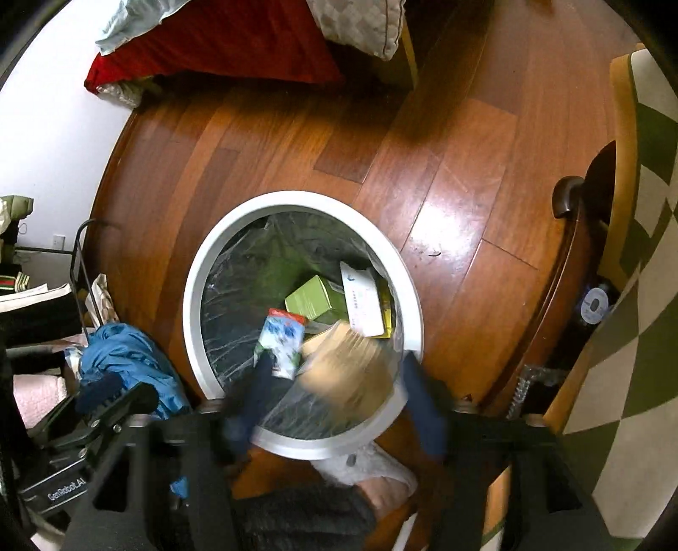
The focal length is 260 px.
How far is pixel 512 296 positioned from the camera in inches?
15.02

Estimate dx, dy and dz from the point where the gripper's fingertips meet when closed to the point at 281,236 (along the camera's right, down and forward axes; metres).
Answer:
(-0.063, -0.093, 0.149)

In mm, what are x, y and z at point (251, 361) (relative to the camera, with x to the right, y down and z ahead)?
(-111, 95, 314)

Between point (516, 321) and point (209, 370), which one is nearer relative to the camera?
point (209, 370)

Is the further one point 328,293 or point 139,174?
point 139,174

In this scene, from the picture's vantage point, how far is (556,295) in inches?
11.69

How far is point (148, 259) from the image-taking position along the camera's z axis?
2.423 ft

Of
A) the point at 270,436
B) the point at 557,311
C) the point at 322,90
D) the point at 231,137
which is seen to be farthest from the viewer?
the point at 231,137

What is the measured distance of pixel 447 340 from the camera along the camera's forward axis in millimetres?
421

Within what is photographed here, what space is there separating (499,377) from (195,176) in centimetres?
92.0

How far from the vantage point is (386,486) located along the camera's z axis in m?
0.37

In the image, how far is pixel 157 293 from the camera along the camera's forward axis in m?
0.71

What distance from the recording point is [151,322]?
725 millimetres

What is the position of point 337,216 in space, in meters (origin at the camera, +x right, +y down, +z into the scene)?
(0.000, -0.054, 0.194)

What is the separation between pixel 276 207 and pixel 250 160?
475 mm

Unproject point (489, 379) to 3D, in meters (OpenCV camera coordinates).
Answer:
(0.270, 0.162, 0.389)

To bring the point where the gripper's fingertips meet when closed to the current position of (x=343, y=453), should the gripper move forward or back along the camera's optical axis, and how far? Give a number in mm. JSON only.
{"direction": "forward", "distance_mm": 69}

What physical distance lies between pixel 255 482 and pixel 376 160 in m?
0.87

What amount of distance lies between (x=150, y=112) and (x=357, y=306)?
1.47m

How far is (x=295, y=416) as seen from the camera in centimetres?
26.8

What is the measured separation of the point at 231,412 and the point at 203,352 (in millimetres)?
231

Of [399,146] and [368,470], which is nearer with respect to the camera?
[368,470]

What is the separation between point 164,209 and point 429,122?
0.83m

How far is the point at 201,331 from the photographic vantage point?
0.27 m

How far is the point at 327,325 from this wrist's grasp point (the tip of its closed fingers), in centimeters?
26.1

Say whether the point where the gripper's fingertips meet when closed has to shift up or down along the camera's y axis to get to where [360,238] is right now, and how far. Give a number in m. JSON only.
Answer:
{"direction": "up", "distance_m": 0.075}

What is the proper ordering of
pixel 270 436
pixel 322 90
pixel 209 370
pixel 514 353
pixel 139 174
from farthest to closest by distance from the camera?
pixel 139 174
pixel 322 90
pixel 514 353
pixel 209 370
pixel 270 436
